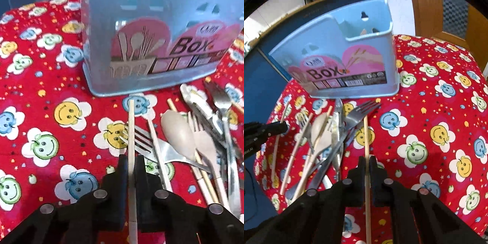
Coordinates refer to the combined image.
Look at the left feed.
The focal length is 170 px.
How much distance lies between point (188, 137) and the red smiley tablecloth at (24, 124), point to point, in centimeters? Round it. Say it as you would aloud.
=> seventeen centimetres
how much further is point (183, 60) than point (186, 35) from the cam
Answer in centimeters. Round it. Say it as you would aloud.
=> four centimetres
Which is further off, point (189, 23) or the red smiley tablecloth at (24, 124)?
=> the red smiley tablecloth at (24, 124)
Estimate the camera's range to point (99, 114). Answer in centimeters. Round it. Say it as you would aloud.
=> eighteen centimetres
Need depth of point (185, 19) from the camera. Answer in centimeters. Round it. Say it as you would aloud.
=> eleven centimetres
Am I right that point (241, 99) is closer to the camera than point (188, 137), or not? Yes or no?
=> no
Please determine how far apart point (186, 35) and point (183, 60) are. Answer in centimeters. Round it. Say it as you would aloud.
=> four centimetres
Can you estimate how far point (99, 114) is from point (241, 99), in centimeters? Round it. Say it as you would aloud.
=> twenty centimetres
